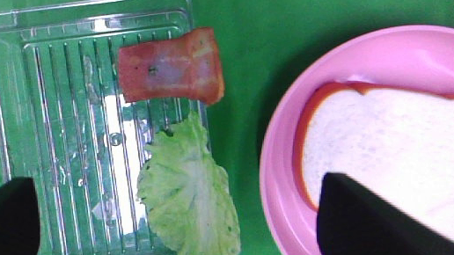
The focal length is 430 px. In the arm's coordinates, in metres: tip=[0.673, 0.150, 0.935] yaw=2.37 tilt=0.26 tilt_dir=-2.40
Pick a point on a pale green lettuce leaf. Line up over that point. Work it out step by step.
Pale green lettuce leaf: pixel (183, 190)
Where the gripper would land: (167, 106)
Gap right in the image ≈ 0.013 m
Gap up in the image ≈ -0.059 m
Image right, in the arm's axes = (cos(yaw), sin(yaw)) = (cos(2.37), sin(2.37)) = (-0.717, 0.697)
Image up, in the arm's axes = (-sin(yaw), cos(yaw)) = (-0.697, -0.717)
Move = gap right * image right + gap up * image up = 0.013 * (-0.717, 0.697) + (-0.059) * (-0.697, -0.717) = (0.032, 0.051) m
Goal = tip + move = (0.673, 0.150) + (0.032, 0.051) = (0.705, 0.201) m
Distance to move = sqrt(0.032^2 + 0.051^2) = 0.060 m
Lined up before moving (within 0.02 m)? 0.060 >= 0.02, so no
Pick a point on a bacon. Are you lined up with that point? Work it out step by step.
Bacon: pixel (179, 67)
Where the gripper would land: (167, 106)
Gap right in the image ≈ 0.009 m
Gap up in the image ≈ 0.030 m
Image right, in the arm's axes = (cos(yaw), sin(yaw)) = (cos(2.37), sin(2.37)) = (-0.717, 0.697)
Image up, in the arm's axes = (-sin(yaw), cos(yaw)) = (-0.697, -0.717)
Move = gap right * image right + gap up * image up = 0.009 * (-0.717, 0.697) + 0.030 * (-0.697, -0.717) = (-0.027, -0.015) m
Goal = tip + move = (0.673, 0.150) + (-0.027, -0.015) = (0.646, 0.135) m
Distance to move = sqrt((-0.027)^2 + (-0.015)^2) = 0.031 m
Lined up (within 0.02 m)? 0.031 >= 0.02, so no
